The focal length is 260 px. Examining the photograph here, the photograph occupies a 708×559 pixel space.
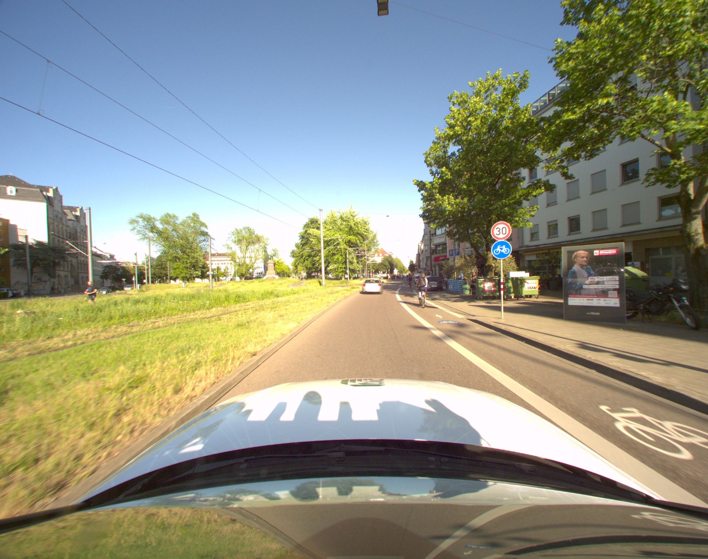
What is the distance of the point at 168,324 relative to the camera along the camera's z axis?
912 cm

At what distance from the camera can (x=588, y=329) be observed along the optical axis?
683 cm

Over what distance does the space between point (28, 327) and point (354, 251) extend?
49.8 meters

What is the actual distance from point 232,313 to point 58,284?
3338 inches

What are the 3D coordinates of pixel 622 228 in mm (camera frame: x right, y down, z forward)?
(19096, -3537, 19176)

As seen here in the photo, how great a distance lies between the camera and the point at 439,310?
11853mm

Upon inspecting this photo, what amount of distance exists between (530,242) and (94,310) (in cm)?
3273

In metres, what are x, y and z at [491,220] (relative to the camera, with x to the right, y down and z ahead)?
(8.82, -3.79, 17.65)

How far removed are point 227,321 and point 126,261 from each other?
53189 mm

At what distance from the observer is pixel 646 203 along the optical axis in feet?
58.3

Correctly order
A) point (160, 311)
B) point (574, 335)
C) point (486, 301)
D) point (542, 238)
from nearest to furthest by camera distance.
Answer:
1. point (574, 335)
2. point (160, 311)
3. point (486, 301)
4. point (542, 238)

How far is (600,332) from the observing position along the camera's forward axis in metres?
6.44

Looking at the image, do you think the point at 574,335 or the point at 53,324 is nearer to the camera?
the point at 574,335

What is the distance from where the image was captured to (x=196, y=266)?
76.1 meters

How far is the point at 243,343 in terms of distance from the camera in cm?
550

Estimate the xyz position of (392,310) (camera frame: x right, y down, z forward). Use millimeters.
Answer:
(1569, 1492, 12281)

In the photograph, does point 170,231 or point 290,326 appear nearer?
point 290,326

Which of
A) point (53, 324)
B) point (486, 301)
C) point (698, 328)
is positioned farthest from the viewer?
point (486, 301)

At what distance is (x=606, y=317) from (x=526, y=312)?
97.1 inches

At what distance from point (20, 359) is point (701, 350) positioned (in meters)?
12.6

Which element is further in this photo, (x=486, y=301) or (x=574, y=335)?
(x=486, y=301)

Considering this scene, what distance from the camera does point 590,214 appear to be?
69.9 feet

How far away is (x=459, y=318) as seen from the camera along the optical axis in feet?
31.5
